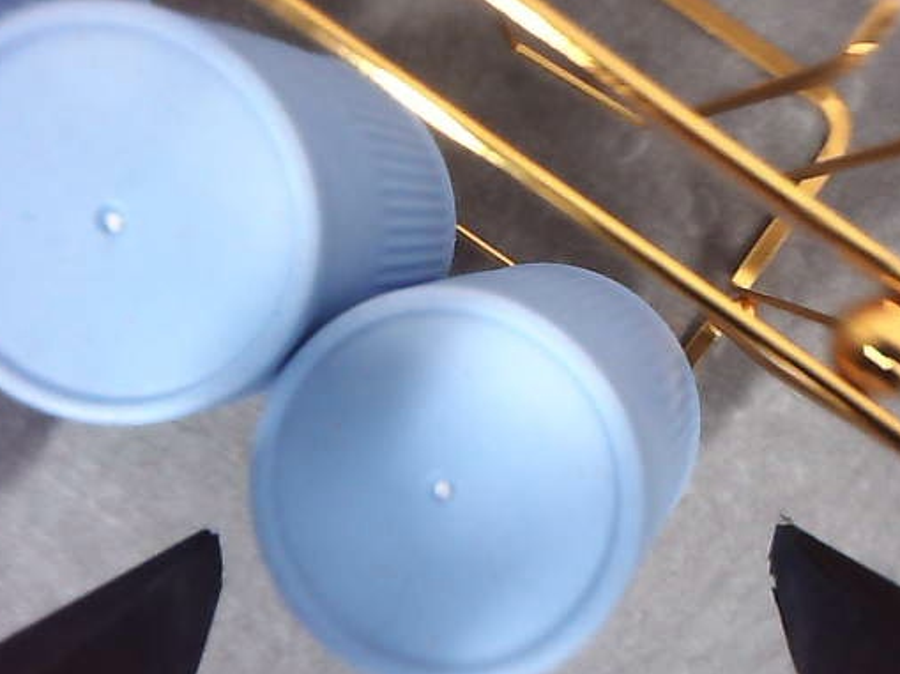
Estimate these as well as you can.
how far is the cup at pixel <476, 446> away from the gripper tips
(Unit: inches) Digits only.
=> 0.8
